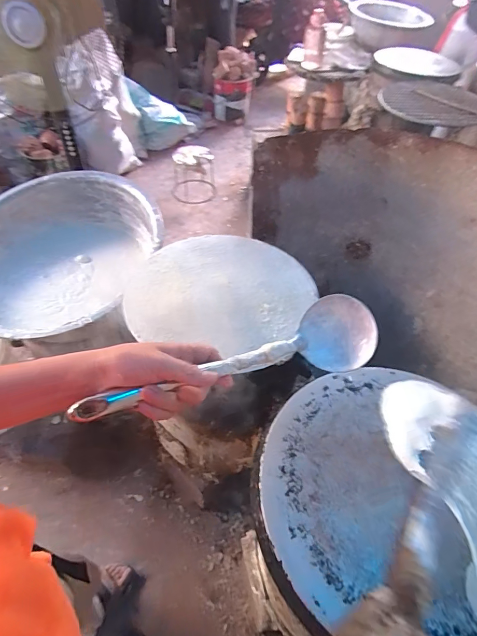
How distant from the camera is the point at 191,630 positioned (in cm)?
107.3

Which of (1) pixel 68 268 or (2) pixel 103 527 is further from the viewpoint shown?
(2) pixel 103 527

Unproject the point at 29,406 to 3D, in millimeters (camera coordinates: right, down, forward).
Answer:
(-196, 82, 351)

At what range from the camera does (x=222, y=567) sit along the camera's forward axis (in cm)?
117.5

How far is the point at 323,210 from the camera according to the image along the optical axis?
41.78 inches

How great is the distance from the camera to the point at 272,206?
41.86 inches

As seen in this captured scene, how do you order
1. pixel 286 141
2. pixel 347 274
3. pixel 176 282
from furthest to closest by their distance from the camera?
pixel 347 274
pixel 286 141
pixel 176 282

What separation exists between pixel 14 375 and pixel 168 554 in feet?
3.61

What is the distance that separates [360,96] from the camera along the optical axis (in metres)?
1.80

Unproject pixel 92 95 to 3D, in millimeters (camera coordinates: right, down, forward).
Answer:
(-860, -1295, 2173)

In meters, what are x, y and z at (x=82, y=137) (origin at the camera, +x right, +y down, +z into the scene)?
(-1.020, -1.172, 2.429)

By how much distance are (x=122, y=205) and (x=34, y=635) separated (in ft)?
3.61

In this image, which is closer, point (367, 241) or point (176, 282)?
point (176, 282)

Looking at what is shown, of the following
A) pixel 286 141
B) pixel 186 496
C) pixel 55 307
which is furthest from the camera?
pixel 186 496

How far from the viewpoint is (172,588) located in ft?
3.76

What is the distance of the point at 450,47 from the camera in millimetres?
2094

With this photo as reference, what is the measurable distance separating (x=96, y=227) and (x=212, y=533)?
105.6 centimetres

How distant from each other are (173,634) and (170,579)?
12.9 cm

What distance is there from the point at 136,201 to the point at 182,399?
898 millimetres

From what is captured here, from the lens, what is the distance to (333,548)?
0.47m

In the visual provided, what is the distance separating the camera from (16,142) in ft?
7.21

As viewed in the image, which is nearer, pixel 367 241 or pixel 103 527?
pixel 367 241

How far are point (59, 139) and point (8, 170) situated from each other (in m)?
0.46
